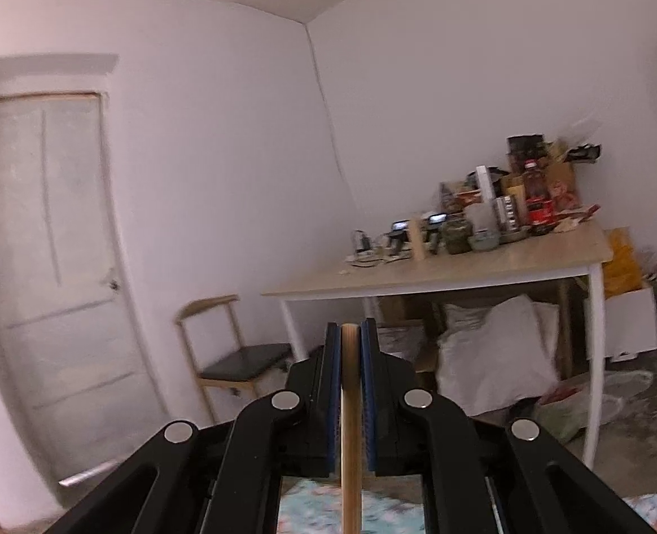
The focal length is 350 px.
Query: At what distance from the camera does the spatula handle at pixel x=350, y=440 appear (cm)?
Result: 10.3 cm
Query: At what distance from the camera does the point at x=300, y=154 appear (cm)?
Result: 230.0 cm
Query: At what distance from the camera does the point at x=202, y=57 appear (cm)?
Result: 178.9 cm
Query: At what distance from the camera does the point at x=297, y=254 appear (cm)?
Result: 216.4 cm
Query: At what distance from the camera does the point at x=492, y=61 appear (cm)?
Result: 166.3 cm
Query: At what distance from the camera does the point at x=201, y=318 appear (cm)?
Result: 163.2 cm
